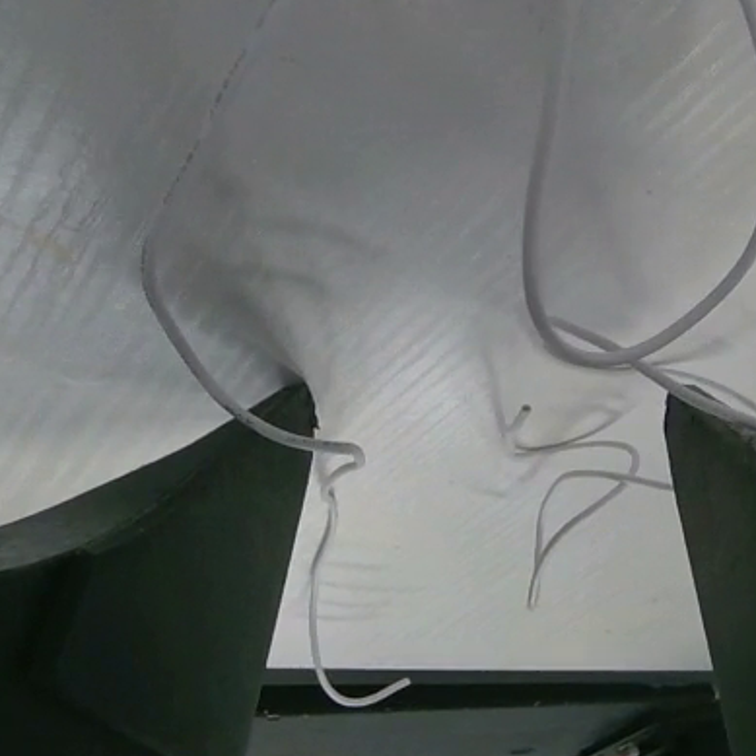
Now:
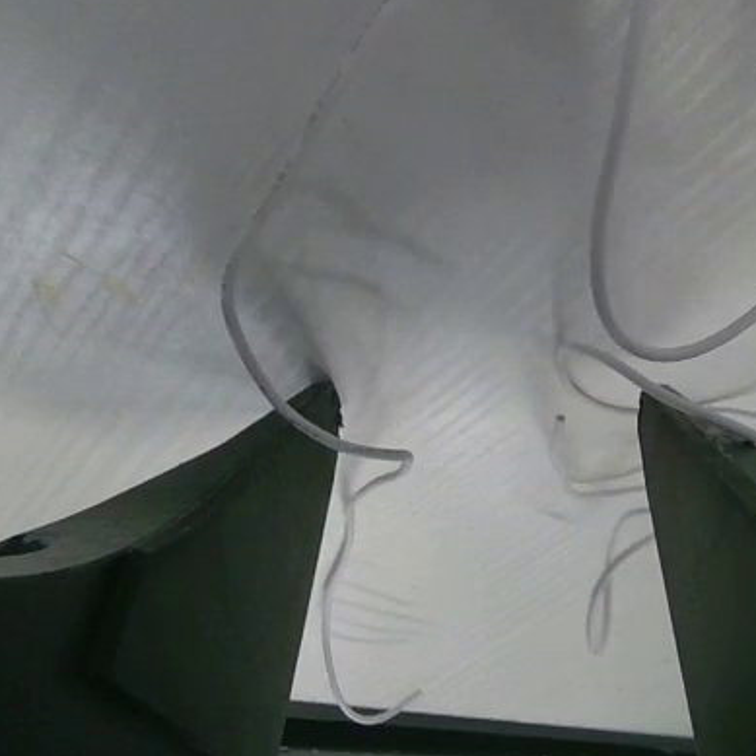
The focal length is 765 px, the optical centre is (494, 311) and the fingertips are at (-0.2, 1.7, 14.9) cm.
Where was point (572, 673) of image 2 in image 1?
[561, 619]
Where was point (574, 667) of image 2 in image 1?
[563, 613]
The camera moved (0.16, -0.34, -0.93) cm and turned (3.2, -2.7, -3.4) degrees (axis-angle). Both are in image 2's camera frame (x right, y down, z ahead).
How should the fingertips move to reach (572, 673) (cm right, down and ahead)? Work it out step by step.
Match in image 1: (561, 619)
Lens distortion: small
With the camera's turn undone = (561, 619) rotated by (-3.2, 2.7, 3.4) degrees = (579, 676)
Parallax in x = 579 − 572 = 7 px, too small to triangulate
Depth by eye ≈ 28.9 cm
Right of the camera = (x − centre x) × depth ÷ focal length = (572 − 494) × 28.9 ÷ 765 = 2.9 cm
Down from the camera = (y − centre y) × depth ÷ focal length = (673 − 311) × 28.9 ÷ 765 = 13.7 cm
Offset = (right, down, depth) − fingertips = (2.9, 13.7, 28.9) − (-0.2, 1.7, 14.9) = (3.1, 12.0, 14.0) cm
Between the fingers? no
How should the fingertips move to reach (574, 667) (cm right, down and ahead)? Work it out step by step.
Match in image 1: (563, 613)
Lens distortion: small
With the camera's turn undone = (563, 613) rotated by (-3.2, 2.7, 3.4) degrees = (582, 670)
Parallax in x = 582 − 574 = 8 px, too small to triangulate
Depth by eye ≈ 28.6 cm
Right of the camera = (x − centre x) × depth ÷ focal length = (574 − 494) × 28.6 ÷ 765 = 3.0 cm
Down from the camera = (y − centre y) × depth ÷ focal length = (667 − 311) × 28.6 ÷ 765 = 13.3 cm
Offset = (right, down, depth) − fingertips = (3.0, 13.3, 28.6) − (-0.2, 1.7, 14.9) = (3.2, 11.6, 13.7) cm
Between the fingers? no
